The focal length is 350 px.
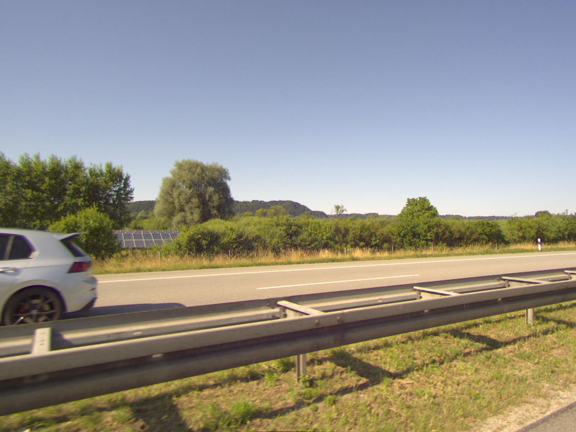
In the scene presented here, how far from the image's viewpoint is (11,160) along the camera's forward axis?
195ft

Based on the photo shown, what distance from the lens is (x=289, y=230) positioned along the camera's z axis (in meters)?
29.9

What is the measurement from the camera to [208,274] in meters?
6.02

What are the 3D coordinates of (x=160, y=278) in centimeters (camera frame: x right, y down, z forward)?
(-200, 94, 553)

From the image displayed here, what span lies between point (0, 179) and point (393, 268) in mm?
70413

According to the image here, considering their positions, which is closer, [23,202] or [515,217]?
[515,217]

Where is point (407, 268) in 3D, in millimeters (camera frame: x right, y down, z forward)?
(4433, 1882, 13114)

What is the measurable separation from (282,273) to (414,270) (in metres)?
4.70

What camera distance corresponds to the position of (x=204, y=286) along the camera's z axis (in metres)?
5.95

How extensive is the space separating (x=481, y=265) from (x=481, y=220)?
103 ft

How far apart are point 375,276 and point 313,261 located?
6245 mm

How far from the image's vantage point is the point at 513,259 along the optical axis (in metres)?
17.1

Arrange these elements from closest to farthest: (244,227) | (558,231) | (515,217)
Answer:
(244,227) → (515,217) → (558,231)

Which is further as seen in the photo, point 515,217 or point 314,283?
point 515,217

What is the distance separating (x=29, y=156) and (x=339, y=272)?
70287 mm

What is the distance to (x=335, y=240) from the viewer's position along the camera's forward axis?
32.7m

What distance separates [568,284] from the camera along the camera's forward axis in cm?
520

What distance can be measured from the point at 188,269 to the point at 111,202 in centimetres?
6671

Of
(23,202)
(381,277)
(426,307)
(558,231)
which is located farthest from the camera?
(23,202)

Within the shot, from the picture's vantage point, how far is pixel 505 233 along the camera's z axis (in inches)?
1690

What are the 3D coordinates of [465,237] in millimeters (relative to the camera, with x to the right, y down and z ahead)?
(20251, 2402, 40339)

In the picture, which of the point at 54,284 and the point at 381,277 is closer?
the point at 54,284

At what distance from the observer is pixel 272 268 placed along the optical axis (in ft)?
43.6
